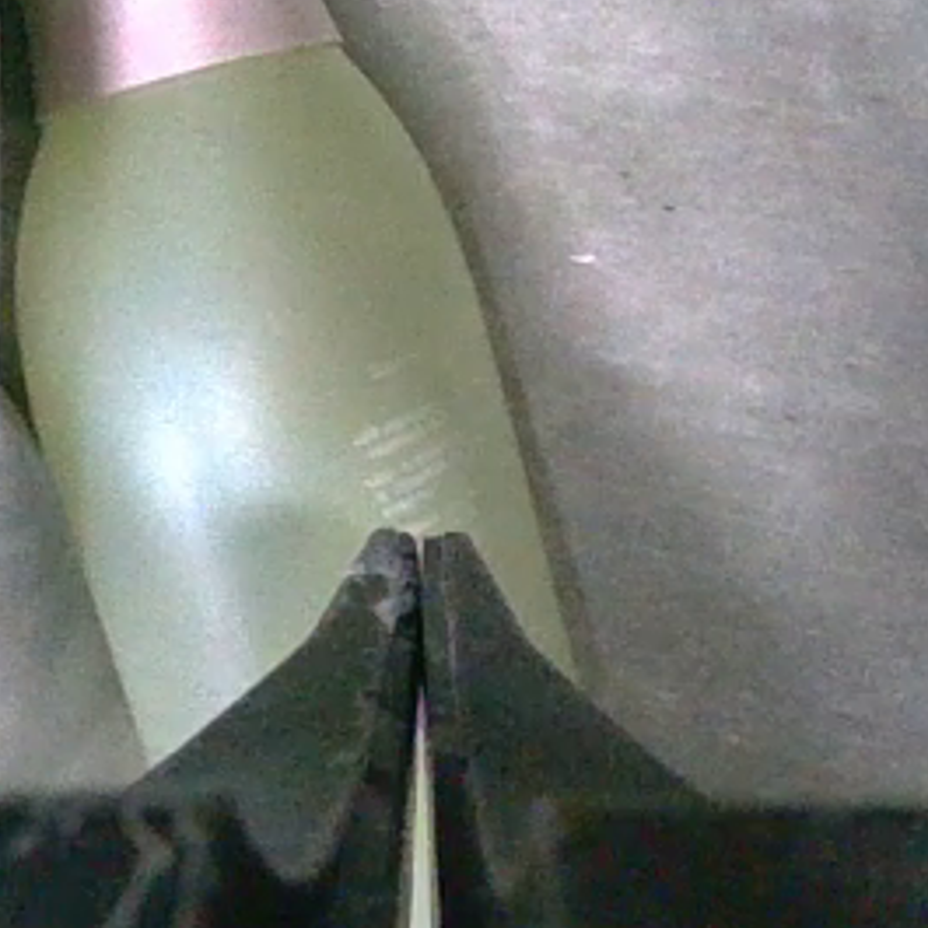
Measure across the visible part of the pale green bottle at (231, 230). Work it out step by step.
Real size ≈ 6.3 cm
Edge pixels: (20, 288), (429, 176)
Apparent size = √((429 − 20)² + (288 − 176)²) = 424 px
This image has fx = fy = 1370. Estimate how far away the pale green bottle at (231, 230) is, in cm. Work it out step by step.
Distance from the camera = focal length × real size / apparent size = 1370 × 6.3 / 424 = 20.4 cm
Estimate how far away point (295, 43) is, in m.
0.200
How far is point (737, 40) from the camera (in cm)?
22.2
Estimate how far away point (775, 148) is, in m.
0.224
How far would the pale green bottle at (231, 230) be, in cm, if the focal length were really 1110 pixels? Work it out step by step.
Distance from the camera = focal length × real size / apparent size = 1110 × 6.3 / 424 = 16.5 cm
